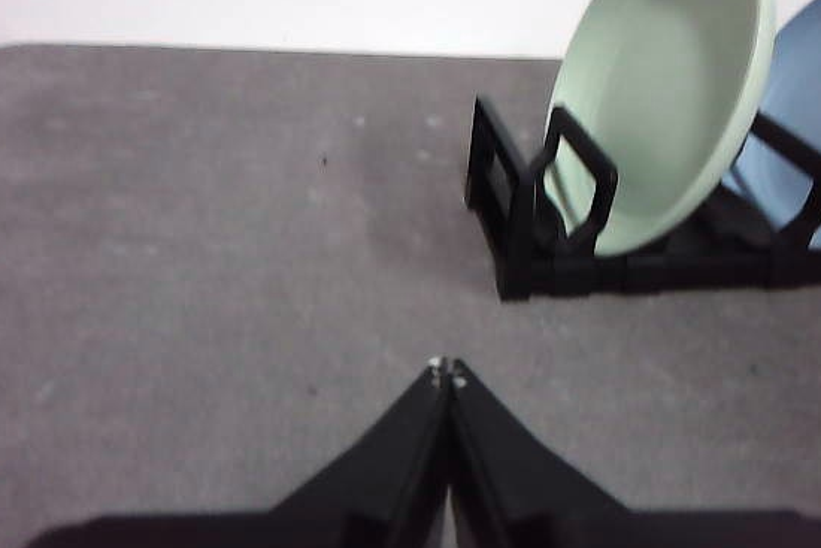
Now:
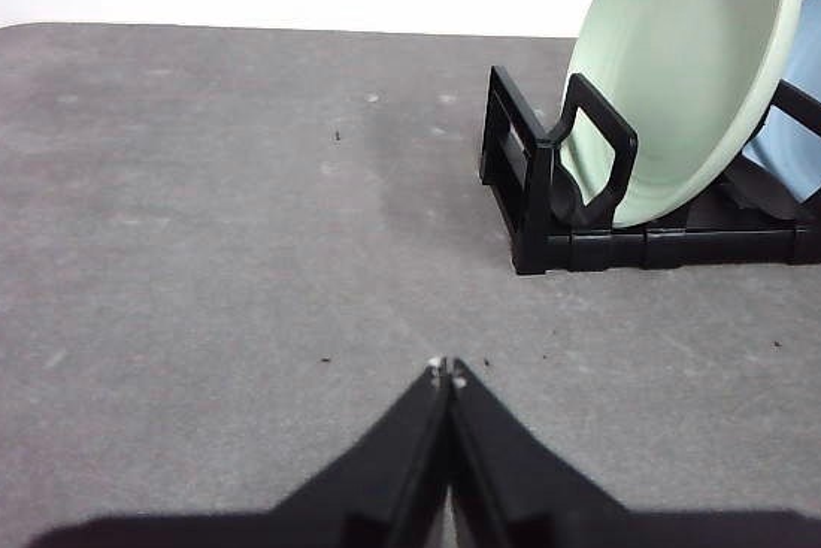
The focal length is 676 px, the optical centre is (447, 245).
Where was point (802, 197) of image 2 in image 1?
[778, 225]
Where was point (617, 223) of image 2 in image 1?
[598, 251]
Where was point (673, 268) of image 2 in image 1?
[653, 294]
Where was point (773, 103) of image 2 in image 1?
[751, 134]
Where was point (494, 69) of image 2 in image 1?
[479, 98]
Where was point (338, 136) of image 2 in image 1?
[325, 161]
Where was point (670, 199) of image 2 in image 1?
[651, 229]
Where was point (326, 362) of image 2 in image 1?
[313, 392]
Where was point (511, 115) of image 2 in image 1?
[494, 145]
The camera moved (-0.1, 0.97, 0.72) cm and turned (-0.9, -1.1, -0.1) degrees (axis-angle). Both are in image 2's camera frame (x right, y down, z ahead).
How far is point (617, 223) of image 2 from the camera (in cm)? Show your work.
Match in image 1: (598, 251)
Lens distortion: small
Without the rotation = (598, 251) rotated by (0.9, 1.1, 0.1) degrees = (612, 241)
Disparity in y = 241 - 223 = 18 px
Pixels from centre = 241 - 245 = -4 px
Depth = (focal length · move down - pixels from centre · move ahead) / disparity = (676 · 0.97 - (-4) · 0.72) / 18 = (655.72 - (-2.88)) / 18 = 658.6 / 18 = 36.6 cm
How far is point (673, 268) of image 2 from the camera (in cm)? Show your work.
Match in image 1: (653, 294)
Lens distortion: small
Without the rotation = (653, 294) rotated by (0.9, 1.1, 0.1) degrees = (667, 284)
Disparity in y = 284 - 268 = 16 px
Pixels from centre = 284 - 245 = 39 px
Depth = (focal length · move down - pixels from centre · move ahead) / disparity = (676 · 0.97 - 39 · 0.72) / 16 = (655.72 - 28.08) / 16 = 627.64 / 16 = 39.2 cm
